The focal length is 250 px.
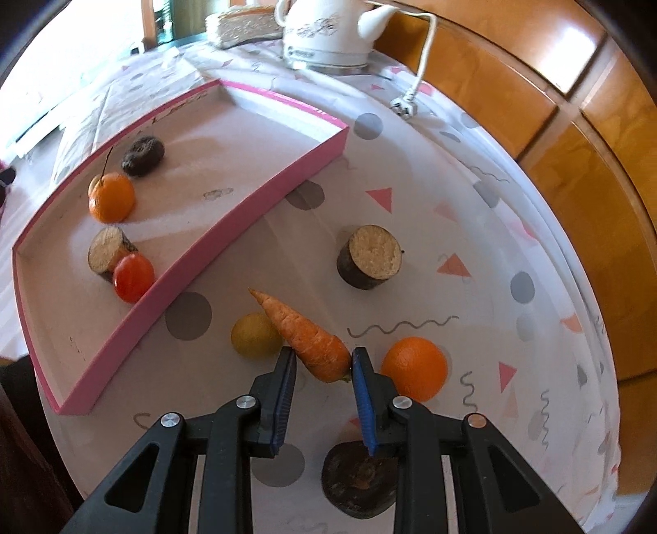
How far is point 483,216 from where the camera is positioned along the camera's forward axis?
19.8 cm

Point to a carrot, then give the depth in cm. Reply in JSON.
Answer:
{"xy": [304, 335], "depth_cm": 11.4}

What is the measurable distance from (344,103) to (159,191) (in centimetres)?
20.4

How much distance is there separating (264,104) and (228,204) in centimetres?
13.4

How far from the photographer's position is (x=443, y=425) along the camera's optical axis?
6.8cm

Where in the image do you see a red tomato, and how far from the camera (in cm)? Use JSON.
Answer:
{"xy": [134, 277], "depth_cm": 11.6}

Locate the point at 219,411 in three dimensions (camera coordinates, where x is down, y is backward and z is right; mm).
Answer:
(41, -70, -33)

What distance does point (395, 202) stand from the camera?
200 millimetres

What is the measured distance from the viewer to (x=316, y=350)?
0.368 feet

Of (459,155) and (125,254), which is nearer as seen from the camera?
(125,254)

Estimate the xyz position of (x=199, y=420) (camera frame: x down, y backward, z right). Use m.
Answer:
(0.045, -0.070, -0.042)

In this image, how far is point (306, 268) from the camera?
0.165 meters

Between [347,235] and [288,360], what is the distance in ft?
0.349

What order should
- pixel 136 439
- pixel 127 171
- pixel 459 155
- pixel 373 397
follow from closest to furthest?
pixel 373 397
pixel 136 439
pixel 127 171
pixel 459 155

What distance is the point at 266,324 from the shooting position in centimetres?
12.8

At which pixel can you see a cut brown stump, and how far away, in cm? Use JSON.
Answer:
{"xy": [370, 257], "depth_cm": 14.7}

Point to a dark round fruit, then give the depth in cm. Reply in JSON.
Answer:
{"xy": [357, 481], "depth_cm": 10.3}

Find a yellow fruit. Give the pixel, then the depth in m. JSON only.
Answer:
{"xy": [253, 335], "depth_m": 0.125}

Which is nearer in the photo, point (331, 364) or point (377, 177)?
point (331, 364)

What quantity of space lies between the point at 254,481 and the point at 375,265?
148 mm

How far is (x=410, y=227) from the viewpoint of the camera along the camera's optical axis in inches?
7.63

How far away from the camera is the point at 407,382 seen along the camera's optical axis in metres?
0.123

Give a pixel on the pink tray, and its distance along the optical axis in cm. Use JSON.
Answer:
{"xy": [230, 220], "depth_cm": 13.7}
